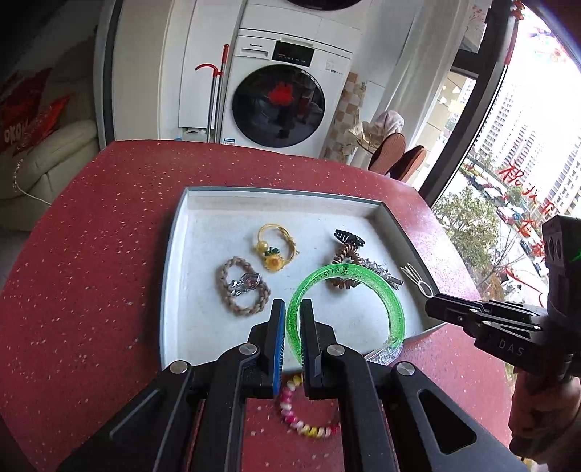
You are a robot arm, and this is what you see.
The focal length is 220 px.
the surface at (425, 268) depth (from camera) (centimetres): 25
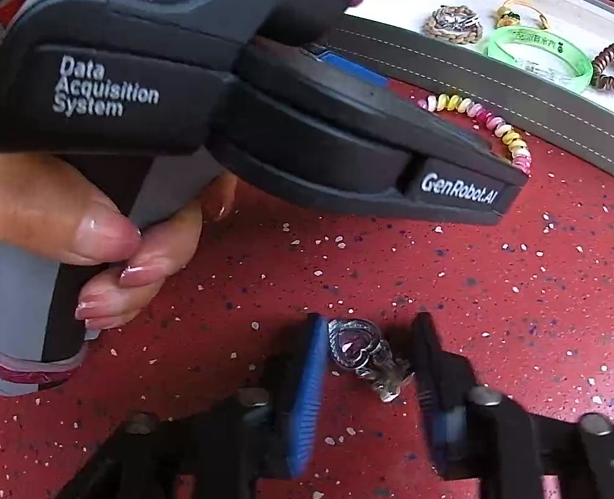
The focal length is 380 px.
the surface at (369, 385) depth (from camera) (centimetres): 12
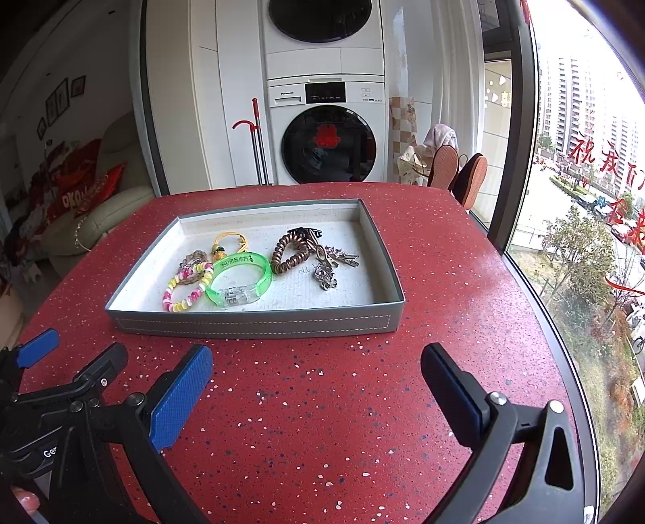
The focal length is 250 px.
the surface at (130, 303) depth (from camera) (centimetres): 23
